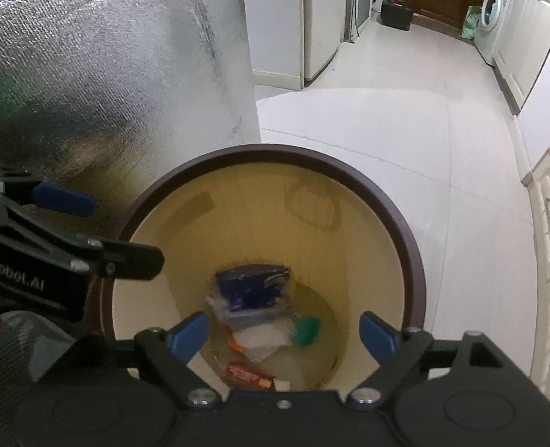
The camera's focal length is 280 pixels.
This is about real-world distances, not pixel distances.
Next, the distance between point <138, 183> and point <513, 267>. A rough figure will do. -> Approximately 1.03 metres.
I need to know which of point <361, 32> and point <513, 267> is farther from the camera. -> Point <361, 32>.
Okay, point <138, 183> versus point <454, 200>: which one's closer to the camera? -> Point <138, 183>.
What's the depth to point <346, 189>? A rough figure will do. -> Approximately 0.23 metres.
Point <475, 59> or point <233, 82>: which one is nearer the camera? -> Point <233, 82>.
